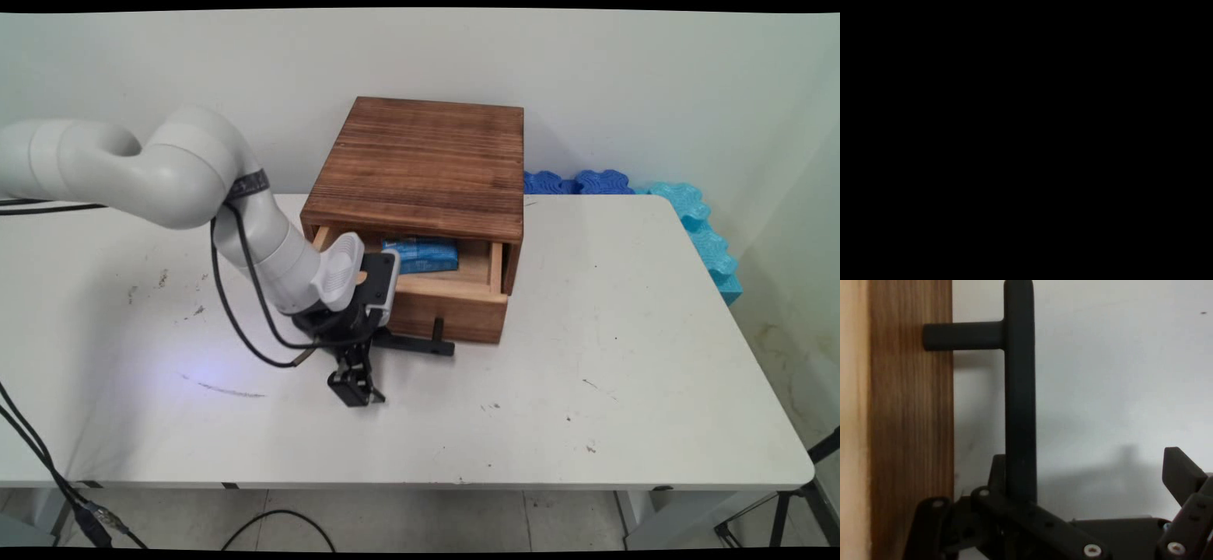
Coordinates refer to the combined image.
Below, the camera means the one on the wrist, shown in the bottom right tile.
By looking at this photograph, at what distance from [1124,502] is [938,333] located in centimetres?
15.1

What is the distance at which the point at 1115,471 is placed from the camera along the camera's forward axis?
0.227 metres

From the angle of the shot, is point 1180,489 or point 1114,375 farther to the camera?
point 1114,375

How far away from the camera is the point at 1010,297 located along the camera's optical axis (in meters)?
0.146

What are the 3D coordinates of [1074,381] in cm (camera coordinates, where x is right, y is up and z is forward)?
(3.1, 2.5, 23.2)

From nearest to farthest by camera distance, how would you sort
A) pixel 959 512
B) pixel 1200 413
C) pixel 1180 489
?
pixel 959 512 < pixel 1180 489 < pixel 1200 413

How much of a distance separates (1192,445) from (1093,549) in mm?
156

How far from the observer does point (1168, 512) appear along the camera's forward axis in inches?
8.76

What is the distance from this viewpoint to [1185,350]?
8.94 inches

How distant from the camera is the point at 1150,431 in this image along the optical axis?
0.226 meters

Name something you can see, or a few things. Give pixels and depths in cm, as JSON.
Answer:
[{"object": "black handle", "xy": [1019, 391], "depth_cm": 14.0}]

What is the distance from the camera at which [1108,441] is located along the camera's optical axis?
0.228m

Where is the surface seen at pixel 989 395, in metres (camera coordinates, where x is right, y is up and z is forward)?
(-0.025, 0.016, 0.236)

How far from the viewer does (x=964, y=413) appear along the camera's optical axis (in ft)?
0.779

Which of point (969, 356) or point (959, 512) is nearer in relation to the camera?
point (959, 512)

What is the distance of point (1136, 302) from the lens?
231 millimetres

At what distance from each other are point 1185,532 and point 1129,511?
0.129 m

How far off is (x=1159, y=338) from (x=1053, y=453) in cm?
10.1
